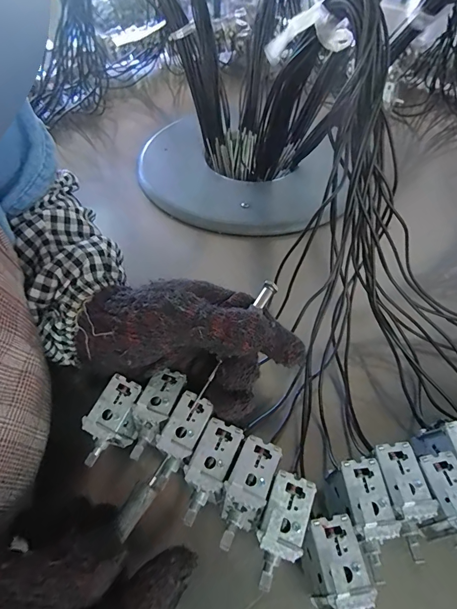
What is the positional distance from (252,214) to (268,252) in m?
0.104

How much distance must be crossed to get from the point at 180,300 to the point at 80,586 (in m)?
0.147

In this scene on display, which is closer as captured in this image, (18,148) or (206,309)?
(206,309)

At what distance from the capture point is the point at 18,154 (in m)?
0.277

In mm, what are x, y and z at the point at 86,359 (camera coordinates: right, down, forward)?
(-95, 37, 246)

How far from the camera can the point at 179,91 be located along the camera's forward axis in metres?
0.735

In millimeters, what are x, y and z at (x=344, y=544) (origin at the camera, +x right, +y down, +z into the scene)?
(58, 121, 186)

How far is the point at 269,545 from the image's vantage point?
0.607 feet

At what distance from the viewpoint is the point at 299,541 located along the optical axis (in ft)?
0.616

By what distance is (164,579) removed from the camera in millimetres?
180

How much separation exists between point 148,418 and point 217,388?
4.5 cm

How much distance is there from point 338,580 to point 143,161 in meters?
0.493

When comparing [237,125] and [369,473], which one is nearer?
[369,473]

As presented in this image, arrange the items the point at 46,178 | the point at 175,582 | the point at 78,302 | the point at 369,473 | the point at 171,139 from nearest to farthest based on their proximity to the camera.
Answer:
the point at 175,582, the point at 369,473, the point at 78,302, the point at 46,178, the point at 171,139

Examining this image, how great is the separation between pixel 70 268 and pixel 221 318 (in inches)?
4.64

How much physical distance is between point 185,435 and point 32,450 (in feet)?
0.302

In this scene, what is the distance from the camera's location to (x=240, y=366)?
218 mm

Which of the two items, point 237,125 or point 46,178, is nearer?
point 46,178

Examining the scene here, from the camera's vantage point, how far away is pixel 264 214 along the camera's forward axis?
42.8 centimetres

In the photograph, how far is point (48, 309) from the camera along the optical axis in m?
0.260

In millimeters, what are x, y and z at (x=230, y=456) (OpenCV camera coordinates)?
(1, 87, 211)

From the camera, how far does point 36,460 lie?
0.737 feet

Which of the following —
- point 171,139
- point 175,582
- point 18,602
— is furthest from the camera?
point 171,139
